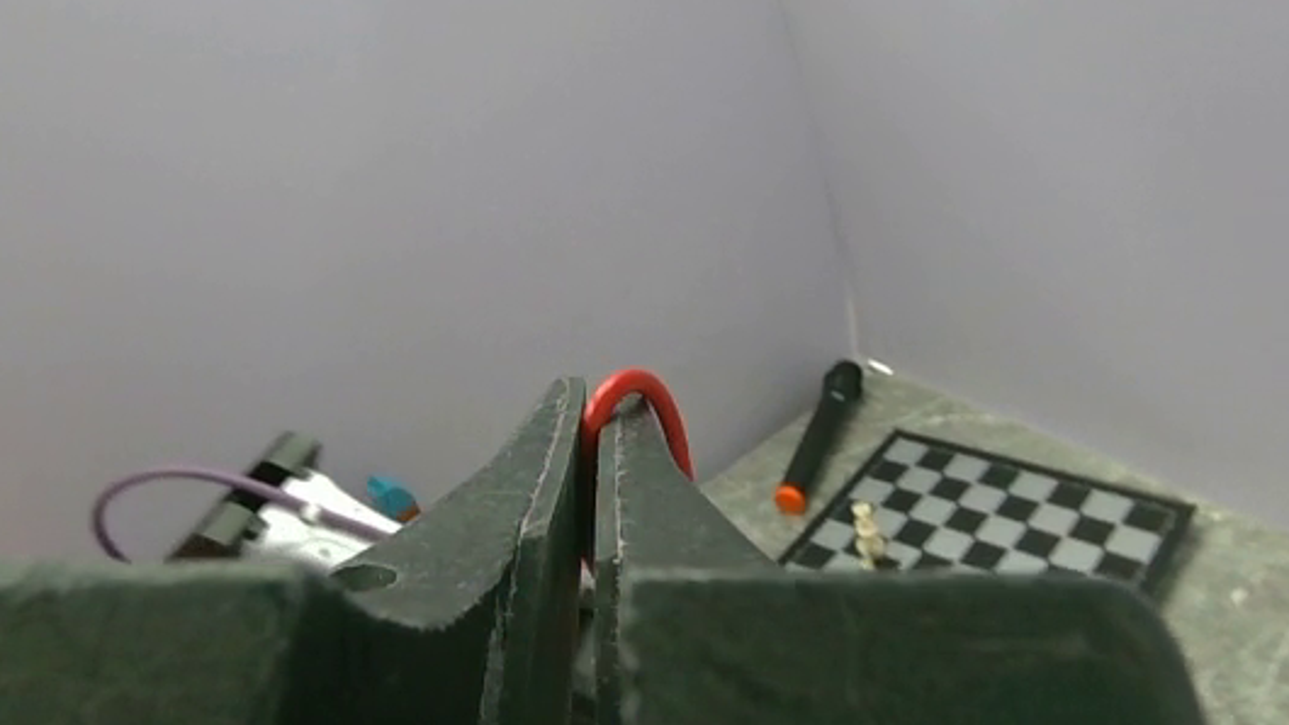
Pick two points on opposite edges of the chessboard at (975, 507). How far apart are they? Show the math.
Physical size ~ 33.3 cm
Edge pixels: (831, 499), (1191, 521)
Size in the image = sqrt((1191 - 831)**2 + (521 - 499)**2) = 361 px
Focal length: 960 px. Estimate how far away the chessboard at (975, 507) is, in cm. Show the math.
Depth = focal length * physical size / size in the image = 960 * 33.3 / 361 = 88.6 cm
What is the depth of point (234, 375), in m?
0.85
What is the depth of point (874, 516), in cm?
97.5
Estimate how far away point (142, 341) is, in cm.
80.0
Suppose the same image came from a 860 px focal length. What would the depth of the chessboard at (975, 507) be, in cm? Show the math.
Depth = focal length * physical size / size in the image = 860 * 33.3 / 361 = 79.3 cm
